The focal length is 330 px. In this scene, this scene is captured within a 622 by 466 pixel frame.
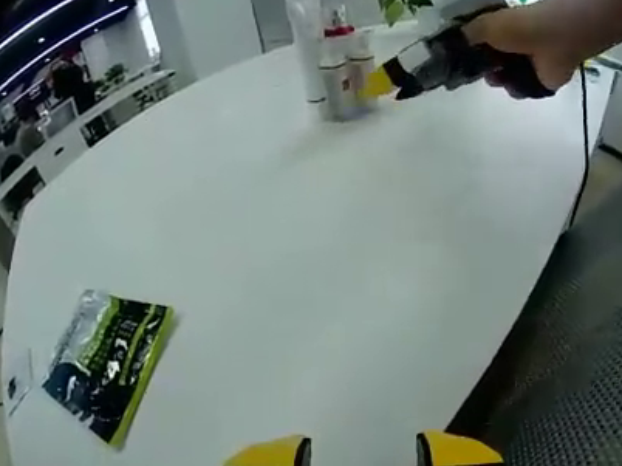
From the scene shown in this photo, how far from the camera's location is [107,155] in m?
0.676

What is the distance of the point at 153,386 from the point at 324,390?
12.4 cm

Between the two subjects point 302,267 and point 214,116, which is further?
point 214,116

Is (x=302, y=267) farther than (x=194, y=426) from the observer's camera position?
Yes

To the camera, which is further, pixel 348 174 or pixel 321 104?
pixel 321 104

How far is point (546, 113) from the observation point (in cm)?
37.9

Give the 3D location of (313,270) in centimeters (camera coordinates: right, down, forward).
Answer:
(0.2, 2.7, 23.6)

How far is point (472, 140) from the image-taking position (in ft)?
1.101

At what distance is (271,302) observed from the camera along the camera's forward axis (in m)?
0.222

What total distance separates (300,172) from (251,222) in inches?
3.23

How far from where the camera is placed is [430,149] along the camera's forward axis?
33.1cm

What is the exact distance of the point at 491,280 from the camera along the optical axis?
0.630 feet

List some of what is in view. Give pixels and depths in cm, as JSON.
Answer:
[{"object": "green packet", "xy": [107, 358], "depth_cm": 21.8}]

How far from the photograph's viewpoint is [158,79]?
2.083 meters

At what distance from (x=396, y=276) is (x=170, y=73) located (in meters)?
2.541

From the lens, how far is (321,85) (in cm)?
40.2

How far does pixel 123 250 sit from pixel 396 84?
1.112 feet

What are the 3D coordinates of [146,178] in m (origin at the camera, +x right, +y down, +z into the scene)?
(-0.257, -0.092, 0.461)
